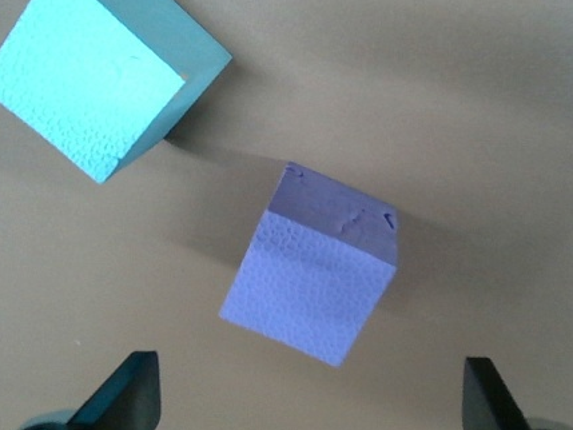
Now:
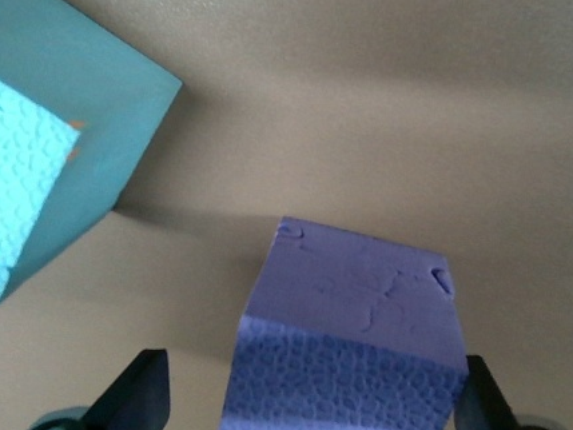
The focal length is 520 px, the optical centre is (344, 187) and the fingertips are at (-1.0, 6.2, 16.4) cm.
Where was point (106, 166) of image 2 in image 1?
[178, 106]
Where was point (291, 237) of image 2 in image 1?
[294, 174]
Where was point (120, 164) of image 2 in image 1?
[183, 107]
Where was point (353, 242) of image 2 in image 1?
[334, 186]
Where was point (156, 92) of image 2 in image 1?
[218, 62]
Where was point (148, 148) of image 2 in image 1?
[199, 99]
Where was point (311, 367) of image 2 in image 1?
[301, 250]
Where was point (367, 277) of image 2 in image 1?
[342, 207]
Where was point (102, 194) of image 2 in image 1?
[167, 124]
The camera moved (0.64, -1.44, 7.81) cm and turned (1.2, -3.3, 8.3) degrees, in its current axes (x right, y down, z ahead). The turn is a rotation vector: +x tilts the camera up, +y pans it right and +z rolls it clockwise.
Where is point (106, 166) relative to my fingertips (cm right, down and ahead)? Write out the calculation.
In image 1: (178, 106)
Lens distortion: small
Corrected for the turn = (178, 106) rotated by (-1.2, 3.3, -8.3) degrees = (202, 141)
Parallax in x = 202 − 106 = 96 px
Pixels from centre = 202 − 344 = -142 px
Depth = (focal length × move right − pixels from centre × move ahead) / parallax = (520 × 0.64 − (-142) × 7.81) / 96 = (332.8 − (-1109.02)) / 96 = 1441.82 / 96 = 15.0 cm
Right of the camera = (x − centre x) × depth / focal length = (106 − 344) × 15.0 / 520 = -6.9 cm
Down from the camera = (y − centre y) × depth / focal length = (166 − 187) × 15.0 / 520 = -0.6 cm
Offset = (right, down, depth) − fingertips = (-6.9, -0.6, 15.0) − (-1.0, 6.2, 16.4) = (-5.9, -6.8, -1.4) cm
Would closing now pinch that exact spot? no
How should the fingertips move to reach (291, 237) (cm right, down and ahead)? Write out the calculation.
In image 1: (294, 174)
Lens distortion: small
Corrected for the turn = (294, 174) rotated by (-1.2, 3.3, -8.3) degrees = (323, 190)
Parallax in y = 190 − 237 = -47 px
Pixels from centre = 190 − 187 = 3 px
Depth = (focal length × move down − pixels from centre × move ahead) / parallax = (520 × (-1.44) − 3 × 7.81) / (-47) = (-748.8 − 23.43) / (-47) = -772.23 / (-47) = 16.4 cm
Right of the camera = (x − centre x) × depth / focal length = (291 − 344) × 16.4 / 520 = -1.7 cm
Down from the camera = (y − centre y) × depth / focal length = (237 − 187) × 16.4 / 520 = 1.6 cm
Offset = (right, down, depth) − fingertips = (-1.7, 1.6, 16.4) − (-1.0, 6.2, 16.4) = (-0.7, -4.6, 0.0) cm
Would closing now pinch that exact spot? no
